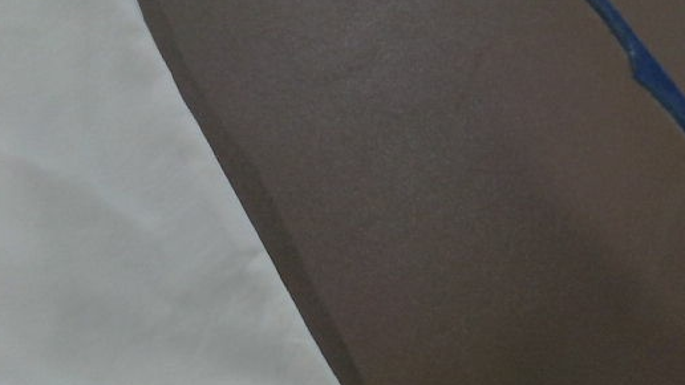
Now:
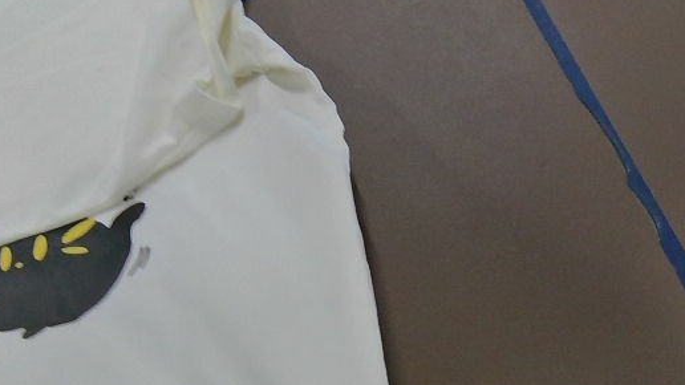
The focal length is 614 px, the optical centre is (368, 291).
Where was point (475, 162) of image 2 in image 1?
[363, 55]
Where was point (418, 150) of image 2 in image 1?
[264, 41]
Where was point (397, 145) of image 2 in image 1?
[227, 34]
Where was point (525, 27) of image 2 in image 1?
out of view
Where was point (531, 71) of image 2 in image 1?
out of view
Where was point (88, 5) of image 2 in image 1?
out of view
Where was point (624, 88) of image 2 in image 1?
out of view
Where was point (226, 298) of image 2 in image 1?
out of view
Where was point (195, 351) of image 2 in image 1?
out of view
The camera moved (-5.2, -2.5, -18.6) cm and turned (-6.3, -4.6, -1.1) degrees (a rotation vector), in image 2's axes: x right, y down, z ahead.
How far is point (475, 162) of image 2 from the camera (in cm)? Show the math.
Same point in image 1: (363, 55)
Lens distortion: small
Without the rotation = (363, 55) rotated by (6.3, 4.6, 1.1) degrees = (419, -27)
Disparity in y = -27 − 162 = -189 px
Pixels from centre = -27 − 291 = -318 px
Depth = (focal length × move down − pixels from centre × move ahead) / disparity = (614 × (-2.5) − (-318) × (-18.6)) / (-189) = (-1535 − 5914.8) / (-189) = -7449.8 / (-189) = 39.4 cm
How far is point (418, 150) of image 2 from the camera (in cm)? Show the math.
Same point in image 1: (264, 41)
Lens distortion: small
Without the rotation = (264, 41) rotated by (6.3, 4.6, 1.1) degrees = (316, -40)
Disparity in y = -40 − 150 = -190 px
Pixels from centre = -40 − 291 = -331 px
Depth = (focal length × move down − pixels from centre × move ahead) / disparity = (614 × (-2.5) − (-331) × (-18.6)) / (-190) = (-1535 − 6156.6) / (-190) = -7691.6 / (-190) = 40.5 cm
